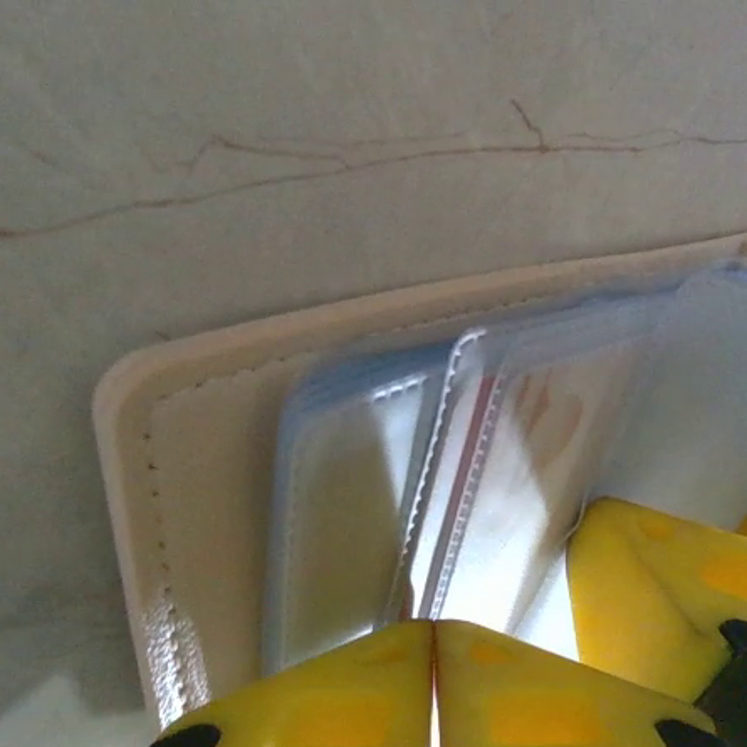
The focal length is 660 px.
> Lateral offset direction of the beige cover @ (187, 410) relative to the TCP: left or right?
Left
